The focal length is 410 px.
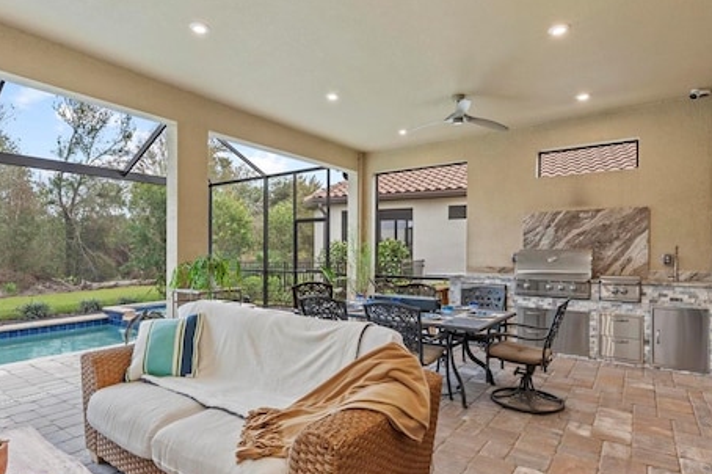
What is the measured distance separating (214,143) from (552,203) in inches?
246

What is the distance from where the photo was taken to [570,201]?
5.81 meters

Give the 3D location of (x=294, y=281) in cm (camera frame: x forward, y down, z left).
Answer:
(774, 85, 119)

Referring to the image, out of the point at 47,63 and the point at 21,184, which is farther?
the point at 21,184

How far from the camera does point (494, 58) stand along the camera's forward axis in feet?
13.3

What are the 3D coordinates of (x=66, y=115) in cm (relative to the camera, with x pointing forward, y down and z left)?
(681, -203, 487)

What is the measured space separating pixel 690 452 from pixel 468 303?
254 centimetres

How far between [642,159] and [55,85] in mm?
6561

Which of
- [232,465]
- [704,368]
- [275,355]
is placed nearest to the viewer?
[232,465]

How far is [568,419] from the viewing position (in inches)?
131

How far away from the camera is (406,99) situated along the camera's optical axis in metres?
5.12

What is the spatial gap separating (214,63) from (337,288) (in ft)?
14.9

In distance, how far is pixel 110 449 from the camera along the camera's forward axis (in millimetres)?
2301

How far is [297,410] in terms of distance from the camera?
2.01 meters

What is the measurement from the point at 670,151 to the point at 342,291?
5.14 meters

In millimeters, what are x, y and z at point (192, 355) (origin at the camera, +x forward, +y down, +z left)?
(2695, 794, 1103)

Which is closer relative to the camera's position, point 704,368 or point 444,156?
point 704,368

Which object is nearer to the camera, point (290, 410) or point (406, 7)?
point (290, 410)

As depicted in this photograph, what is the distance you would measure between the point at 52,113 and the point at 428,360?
7162 mm

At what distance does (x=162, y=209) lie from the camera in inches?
333

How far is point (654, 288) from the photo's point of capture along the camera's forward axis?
492 centimetres

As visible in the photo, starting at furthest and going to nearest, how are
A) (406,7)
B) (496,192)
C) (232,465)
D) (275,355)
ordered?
(496,192) > (406,7) > (275,355) > (232,465)

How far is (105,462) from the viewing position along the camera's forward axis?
95.3 inches
